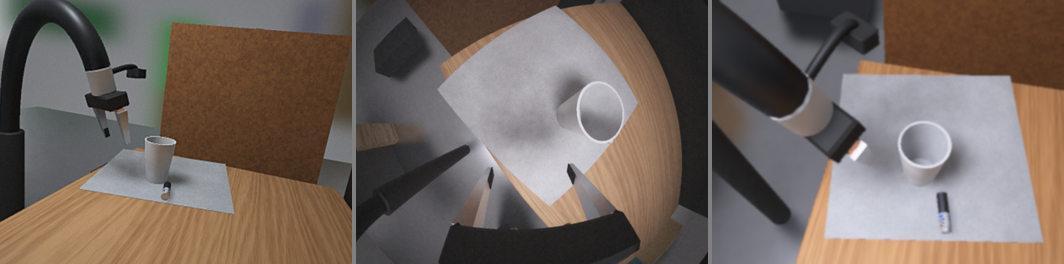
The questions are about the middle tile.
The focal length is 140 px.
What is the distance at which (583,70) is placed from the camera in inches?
10.28

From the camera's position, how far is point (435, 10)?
236 mm

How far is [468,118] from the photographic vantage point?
9.12 inches

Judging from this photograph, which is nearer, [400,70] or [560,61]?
[560,61]

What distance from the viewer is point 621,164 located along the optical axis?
294mm

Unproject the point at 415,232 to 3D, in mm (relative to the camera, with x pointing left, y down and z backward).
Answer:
(1538, 1392, -1009)

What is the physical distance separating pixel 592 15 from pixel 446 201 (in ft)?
5.489

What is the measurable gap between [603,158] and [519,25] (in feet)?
1.145

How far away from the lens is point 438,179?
1.055 m

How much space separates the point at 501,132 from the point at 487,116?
0.124ft

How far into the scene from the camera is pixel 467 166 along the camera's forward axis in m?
1.097

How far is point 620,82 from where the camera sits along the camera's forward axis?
27.9cm

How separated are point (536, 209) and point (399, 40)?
170.1 cm

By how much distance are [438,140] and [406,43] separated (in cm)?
105.8

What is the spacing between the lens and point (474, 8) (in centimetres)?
33.9

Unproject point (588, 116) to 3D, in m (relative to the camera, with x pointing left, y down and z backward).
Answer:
(-0.105, -0.027, -0.240)

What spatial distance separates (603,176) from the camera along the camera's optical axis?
0.286 metres

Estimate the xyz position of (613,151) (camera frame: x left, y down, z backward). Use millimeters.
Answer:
(-193, 46, -286)

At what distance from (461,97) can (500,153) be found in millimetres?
128
